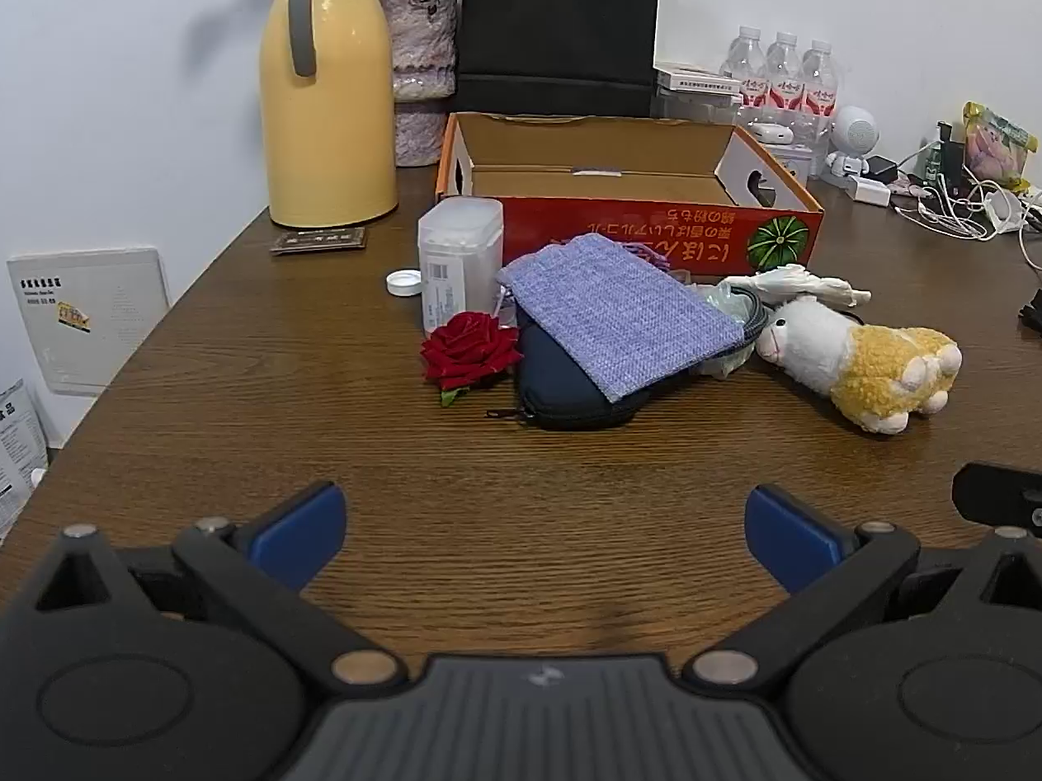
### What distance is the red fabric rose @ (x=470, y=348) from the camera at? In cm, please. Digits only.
34.4

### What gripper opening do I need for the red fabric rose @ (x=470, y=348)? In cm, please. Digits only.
5.5

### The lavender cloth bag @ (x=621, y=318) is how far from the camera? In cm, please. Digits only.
35.4

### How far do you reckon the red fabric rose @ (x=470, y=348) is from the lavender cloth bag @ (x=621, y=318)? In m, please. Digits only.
0.089

